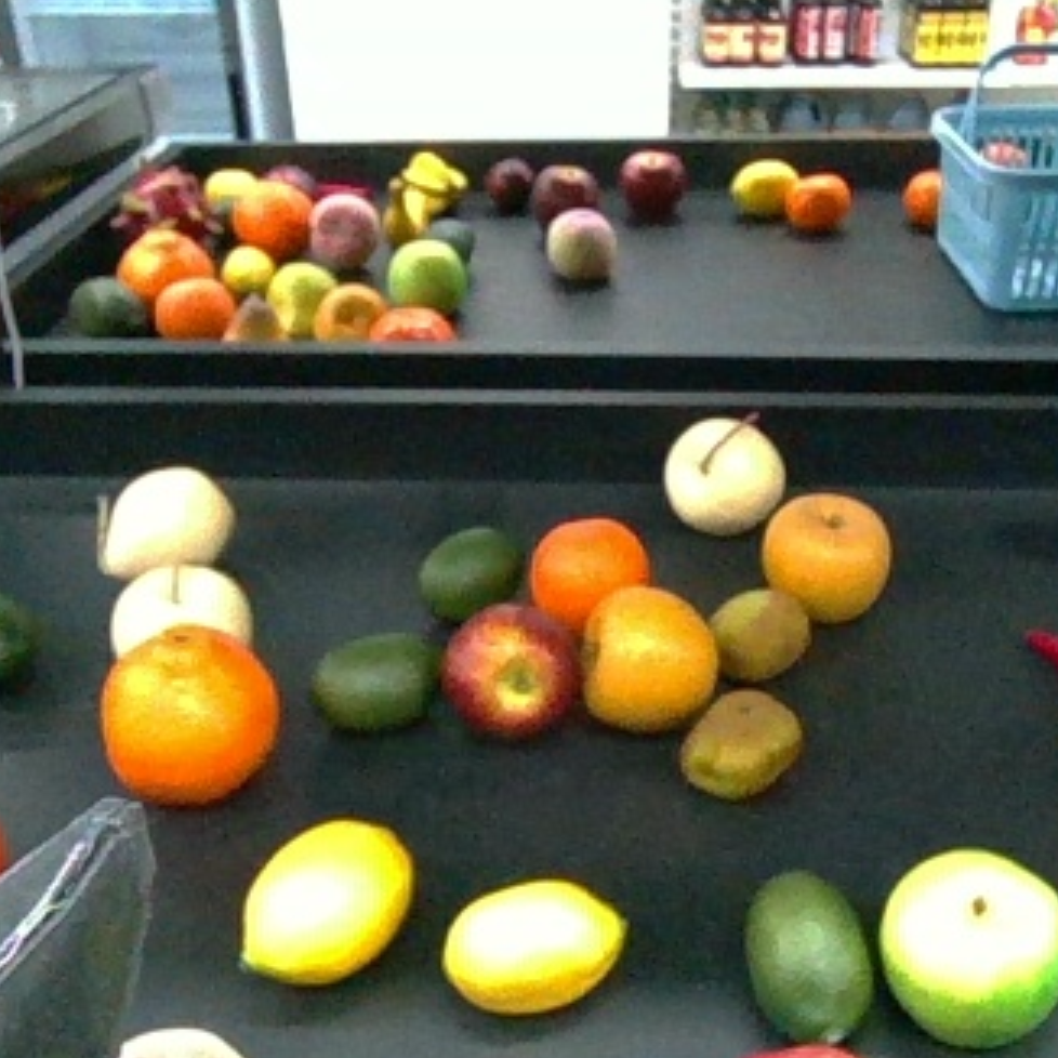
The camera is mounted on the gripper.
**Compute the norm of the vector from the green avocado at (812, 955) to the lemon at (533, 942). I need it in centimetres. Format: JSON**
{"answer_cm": 12.5}

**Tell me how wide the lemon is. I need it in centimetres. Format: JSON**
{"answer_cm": 5.9}

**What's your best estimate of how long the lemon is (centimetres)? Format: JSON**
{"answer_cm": 8.4}

